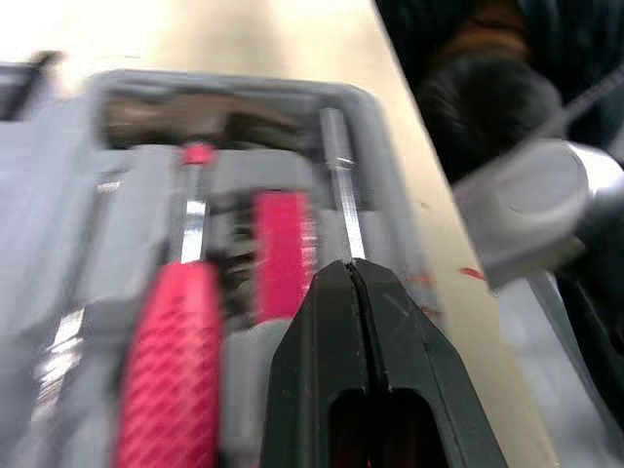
checking depth order, point (232, 175) or point (299, 73) nearer the camera?
point (232, 175)

How far back is point (479, 299) relative to point (187, 452), as seen by the camera? (in meters) Leave out the unit.
0.056

How far is point (132, 298) from where the picture was taken? (in meters) Leave out the unit.
0.100

Looking at this photo, what's the depth of the steel shaft at (342, 195)? (in meters) Leave out the unit.
0.135

Tell me the distance from the camera to point (251, 148). (in meters) Leave out the unit.
0.148

Is point (290, 148) more than 0.1 meters from where the picture was taken?
Yes.

